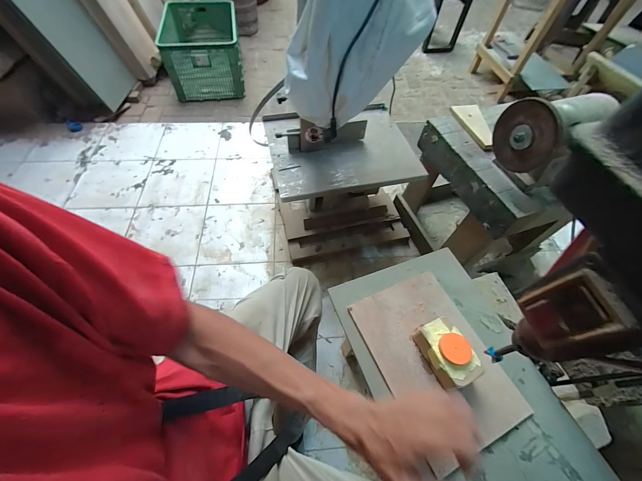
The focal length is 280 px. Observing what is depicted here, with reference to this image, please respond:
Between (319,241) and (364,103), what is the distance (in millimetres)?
583

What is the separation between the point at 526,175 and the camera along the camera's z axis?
0.704 meters

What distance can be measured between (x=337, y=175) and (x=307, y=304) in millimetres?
406

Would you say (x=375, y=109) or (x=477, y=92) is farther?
(x=477, y=92)

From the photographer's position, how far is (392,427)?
0.285 m

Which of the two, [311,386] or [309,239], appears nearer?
[311,386]

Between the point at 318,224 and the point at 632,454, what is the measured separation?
1.154 metres

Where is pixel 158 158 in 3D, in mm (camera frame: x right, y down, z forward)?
(-819, -415, 1392)

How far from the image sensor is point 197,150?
1432mm

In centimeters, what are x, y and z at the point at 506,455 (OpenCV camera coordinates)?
(23.2, 27.0, 34.7)

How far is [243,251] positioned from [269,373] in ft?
2.753

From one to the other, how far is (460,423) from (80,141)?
1.937 metres

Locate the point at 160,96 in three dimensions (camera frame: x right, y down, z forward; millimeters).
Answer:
(-1047, -936, 1804)

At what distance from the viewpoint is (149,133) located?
4.936ft

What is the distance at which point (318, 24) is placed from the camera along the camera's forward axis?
555 millimetres

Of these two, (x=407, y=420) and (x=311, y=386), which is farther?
(x=311, y=386)

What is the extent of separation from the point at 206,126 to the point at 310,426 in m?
1.510

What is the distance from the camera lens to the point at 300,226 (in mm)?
1128

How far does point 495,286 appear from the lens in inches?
25.88

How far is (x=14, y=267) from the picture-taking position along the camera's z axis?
0.532 feet

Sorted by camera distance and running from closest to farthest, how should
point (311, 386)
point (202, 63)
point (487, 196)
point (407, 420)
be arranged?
point (407, 420) < point (311, 386) < point (487, 196) < point (202, 63)

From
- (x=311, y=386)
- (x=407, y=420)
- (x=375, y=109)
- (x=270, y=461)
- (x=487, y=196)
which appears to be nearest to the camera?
(x=407, y=420)

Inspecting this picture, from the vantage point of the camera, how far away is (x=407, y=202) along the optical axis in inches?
46.22
